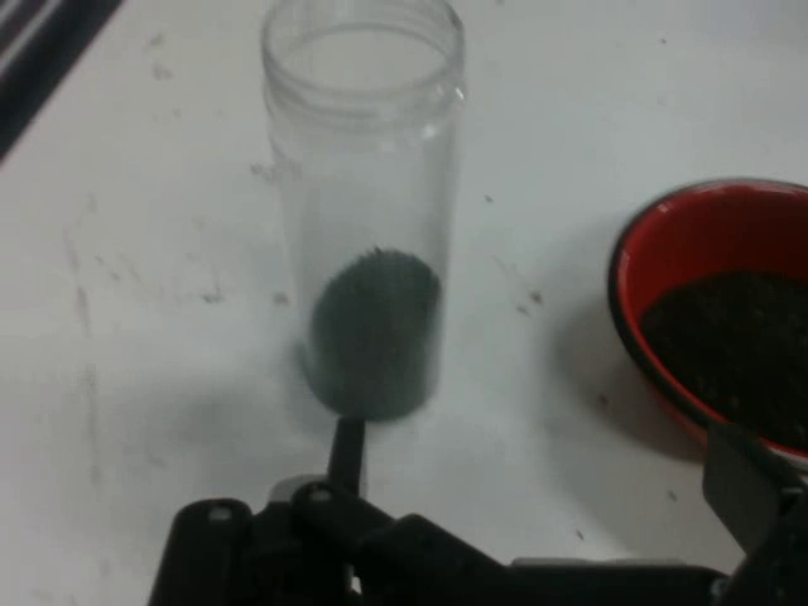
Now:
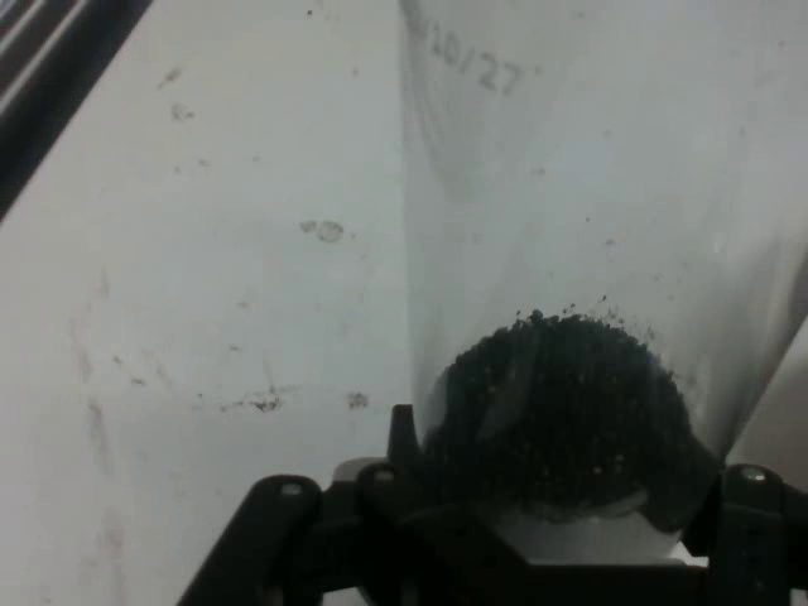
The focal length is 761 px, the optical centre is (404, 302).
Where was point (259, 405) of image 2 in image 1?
[207, 298]
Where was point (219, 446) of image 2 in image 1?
[173, 325]
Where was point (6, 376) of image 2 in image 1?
[14, 268]
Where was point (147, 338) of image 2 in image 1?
[123, 246]
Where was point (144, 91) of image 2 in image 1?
[131, 52]
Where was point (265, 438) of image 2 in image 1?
[209, 321]
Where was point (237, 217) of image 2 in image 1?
[200, 159]
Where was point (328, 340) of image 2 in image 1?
[263, 255]
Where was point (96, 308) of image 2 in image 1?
[85, 221]
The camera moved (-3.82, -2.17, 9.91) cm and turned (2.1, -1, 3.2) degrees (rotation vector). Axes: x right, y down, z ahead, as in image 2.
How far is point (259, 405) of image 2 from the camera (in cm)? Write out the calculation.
Match in image 1: (207, 298)
Lens distortion: small
With the camera's turn undone = (207, 298) rotated by (-2.1, 1, -3.2) degrees = (222, 336)
Parallax in y = 336 - 405 = -69 px
Pixels from centre = 336 - 302 = 34 px
Depth = (focal length × move down - pixels from centre × move ahead) / parallax = (761 × (-2.17) - 34 × 9.91) / (-69) = (-1651.37 - 336.94) / (-69) = -1988.31 / (-69) = 28.8 cm
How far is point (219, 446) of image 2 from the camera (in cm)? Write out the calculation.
Match in image 1: (173, 325)
Lens distortion: small
With the camera's turn undone = (173, 325) rotated by (-2.1, 1, -3.2) degrees = (189, 365)
Parallax in y = 365 - 446 = -81 px
Pixels from centre = 365 - 302 = 63 px
Depth = (focal length × move down - pixels from centre × move ahead) / parallax = (761 × (-2.17) - 63 × 9.91) / (-81) = (-1651.37 - 624.33) / (-81) = -2275.7 / (-81) = 28.1 cm
